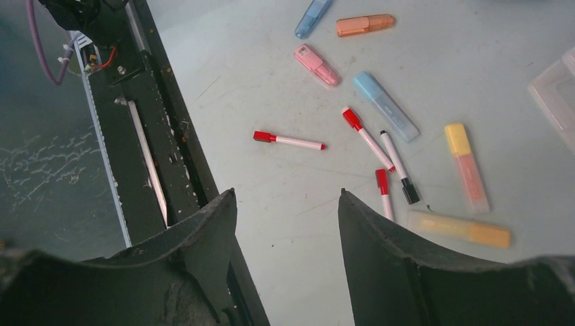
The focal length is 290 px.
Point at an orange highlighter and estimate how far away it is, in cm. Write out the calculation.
Location: (358, 25)
Edge pixels: (336, 28), (394, 20)
Size in the image = √((394 − 336)² + (28 − 20)²) = 59 px
Actual size ≈ 8.6 cm
Distance from the camera = focal length × actual size ÷ size in the image = 290 × 8.6 ÷ 59 = 42.3 cm
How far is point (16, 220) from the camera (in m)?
0.483
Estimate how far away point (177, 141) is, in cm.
46.5
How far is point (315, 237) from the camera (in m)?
0.392
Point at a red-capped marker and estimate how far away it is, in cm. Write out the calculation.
Location: (262, 136)
Edge pixels: (253, 135), (325, 147)
Size in the image = √((325 − 253)² + (147 − 135)²) = 73 px
Actual size ≈ 10.6 cm
Distance from the camera = focal length × actual size ÷ size in the image = 290 × 10.6 ÷ 73 = 42.1 cm
